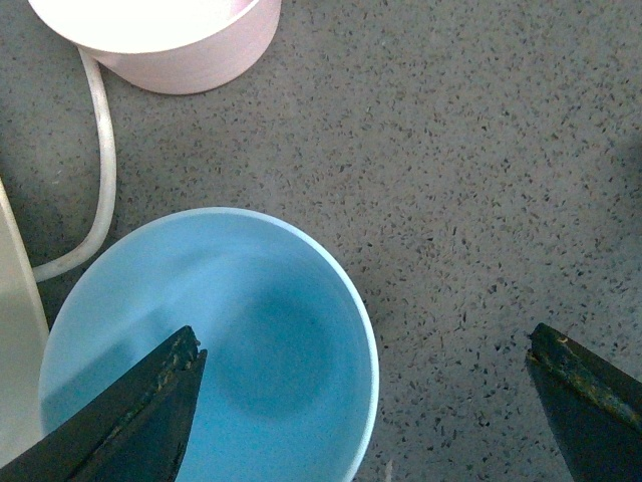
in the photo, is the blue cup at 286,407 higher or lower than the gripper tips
Lower.
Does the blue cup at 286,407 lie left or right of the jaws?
Left.
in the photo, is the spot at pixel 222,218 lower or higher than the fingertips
Higher.
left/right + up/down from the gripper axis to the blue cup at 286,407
2.3 cm left, then 6.8 cm down.
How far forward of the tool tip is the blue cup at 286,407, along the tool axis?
3.1 cm.
